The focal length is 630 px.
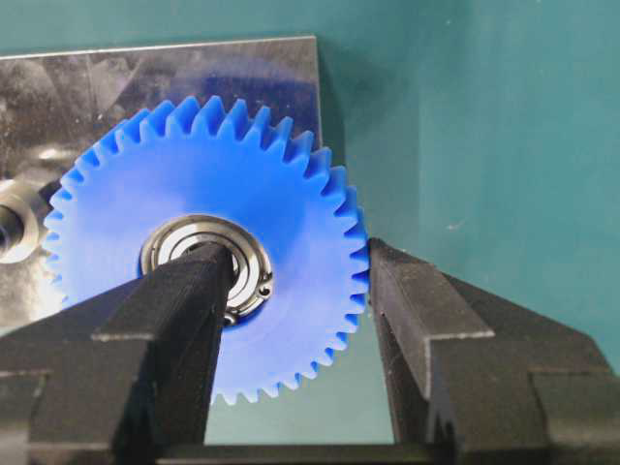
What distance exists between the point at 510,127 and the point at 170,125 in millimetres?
153

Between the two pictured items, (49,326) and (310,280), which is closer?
(49,326)

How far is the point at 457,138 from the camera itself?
0.25 metres

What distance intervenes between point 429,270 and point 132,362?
0.06m

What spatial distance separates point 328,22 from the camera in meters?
0.23

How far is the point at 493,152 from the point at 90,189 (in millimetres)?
163

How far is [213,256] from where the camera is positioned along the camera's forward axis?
0.449 ft

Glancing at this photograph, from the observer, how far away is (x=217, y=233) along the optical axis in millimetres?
152

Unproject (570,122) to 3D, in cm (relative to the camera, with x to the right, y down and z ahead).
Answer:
(10.3, -4.6, 24.5)

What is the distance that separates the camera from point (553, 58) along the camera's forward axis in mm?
236

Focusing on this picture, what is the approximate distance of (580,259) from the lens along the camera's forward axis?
10.55 inches

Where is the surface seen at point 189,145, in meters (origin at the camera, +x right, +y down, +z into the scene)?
(-0.026, -0.021, 0.141)

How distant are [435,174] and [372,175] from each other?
0.083 feet

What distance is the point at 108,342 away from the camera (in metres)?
0.09

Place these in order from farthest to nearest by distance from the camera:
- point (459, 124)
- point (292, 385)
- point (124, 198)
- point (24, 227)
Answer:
point (459, 124)
point (24, 227)
point (292, 385)
point (124, 198)

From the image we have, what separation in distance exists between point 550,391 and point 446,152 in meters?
0.18

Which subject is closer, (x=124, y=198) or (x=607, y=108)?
(x=124, y=198)

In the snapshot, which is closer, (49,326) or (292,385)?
(49,326)

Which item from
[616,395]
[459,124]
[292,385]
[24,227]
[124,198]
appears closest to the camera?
[616,395]

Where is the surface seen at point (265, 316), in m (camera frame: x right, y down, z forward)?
(-0.010, 0.019, 0.159)

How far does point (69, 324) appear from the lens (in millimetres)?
95

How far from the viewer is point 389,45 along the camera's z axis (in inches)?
9.08
